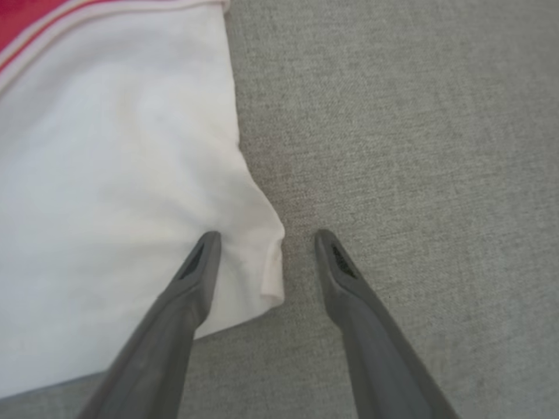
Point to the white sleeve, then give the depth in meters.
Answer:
(80, 175), 0.096 meters

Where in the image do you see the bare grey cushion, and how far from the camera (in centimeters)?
(457, 146), 11.0 centimeters

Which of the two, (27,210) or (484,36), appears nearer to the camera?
(27,210)

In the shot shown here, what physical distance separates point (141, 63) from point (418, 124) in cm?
10.5

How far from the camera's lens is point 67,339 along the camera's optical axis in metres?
0.087

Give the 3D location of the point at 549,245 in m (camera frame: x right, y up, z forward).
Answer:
(0.104, -0.014, 0.106)

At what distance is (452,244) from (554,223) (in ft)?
0.147

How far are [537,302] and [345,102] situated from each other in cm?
10.5

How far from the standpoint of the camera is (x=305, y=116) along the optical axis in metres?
0.106

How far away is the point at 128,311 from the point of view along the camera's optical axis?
92 mm

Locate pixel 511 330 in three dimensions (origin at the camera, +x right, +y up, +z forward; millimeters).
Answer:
(85, -44, 99)

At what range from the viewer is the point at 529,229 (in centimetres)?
10.6

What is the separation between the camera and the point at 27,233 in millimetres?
90

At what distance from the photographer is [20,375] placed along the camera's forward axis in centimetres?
8.1

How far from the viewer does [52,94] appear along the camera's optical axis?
0.099m

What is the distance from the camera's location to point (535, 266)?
10.4cm

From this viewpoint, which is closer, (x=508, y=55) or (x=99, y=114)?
(x=99, y=114)

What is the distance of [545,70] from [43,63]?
201 mm
